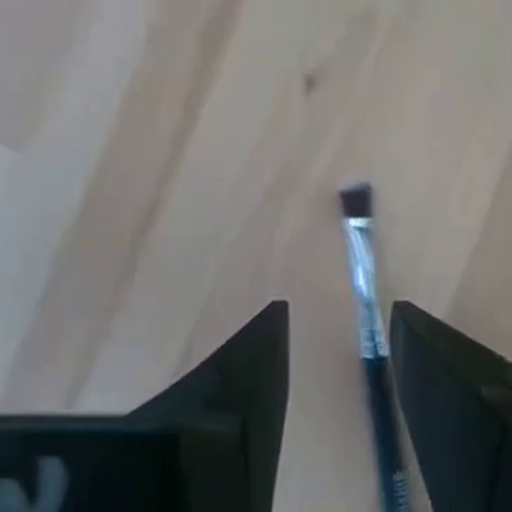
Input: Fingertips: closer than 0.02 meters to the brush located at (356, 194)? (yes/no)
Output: no
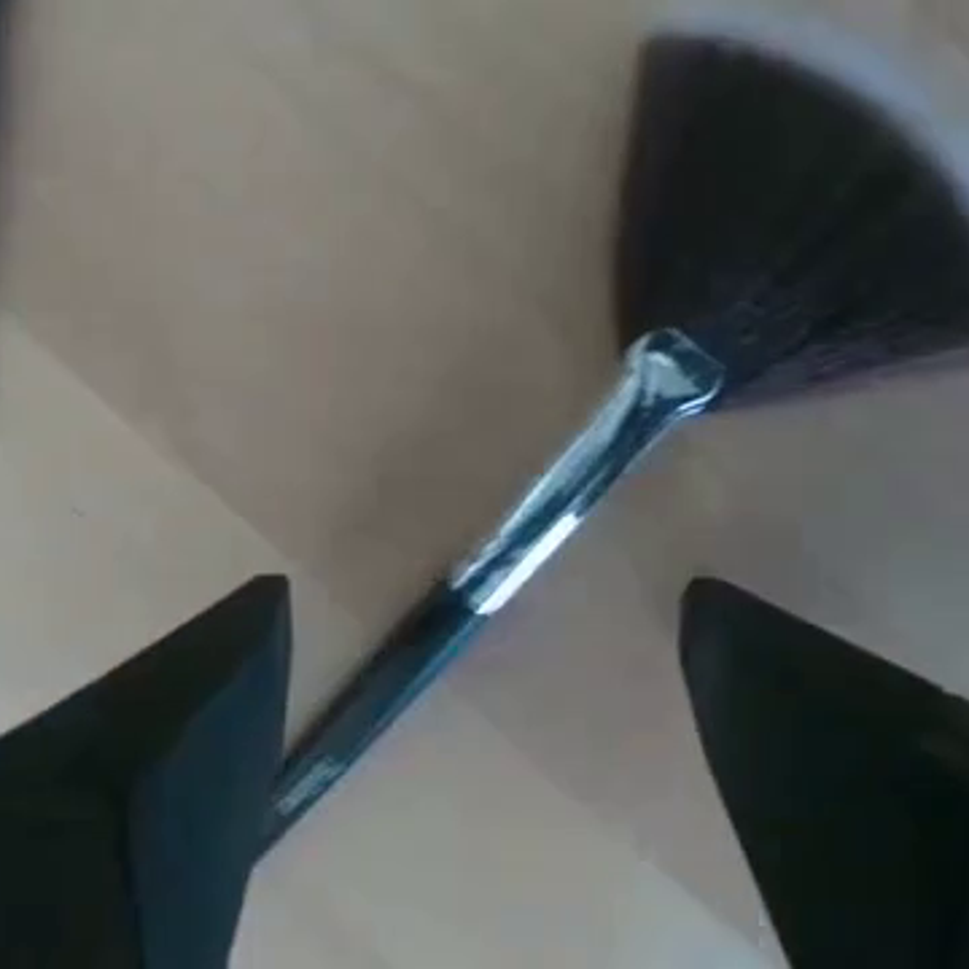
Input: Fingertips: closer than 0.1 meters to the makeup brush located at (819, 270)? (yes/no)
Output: yes
